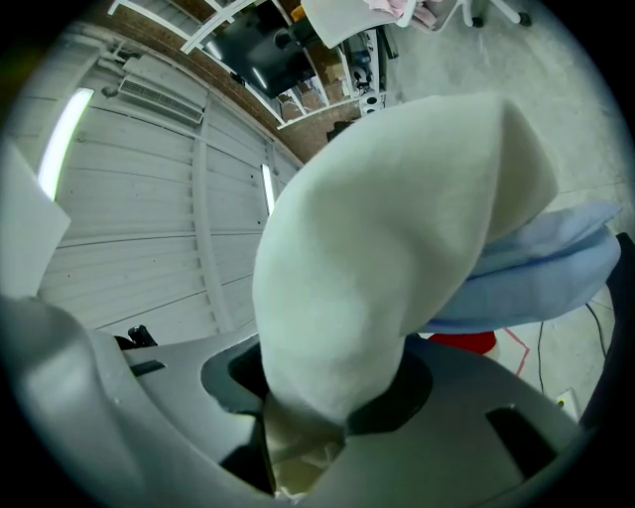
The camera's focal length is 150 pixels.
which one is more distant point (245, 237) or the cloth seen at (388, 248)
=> point (245, 237)
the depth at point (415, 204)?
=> ~0.05 meters
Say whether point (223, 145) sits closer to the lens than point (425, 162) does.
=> nope
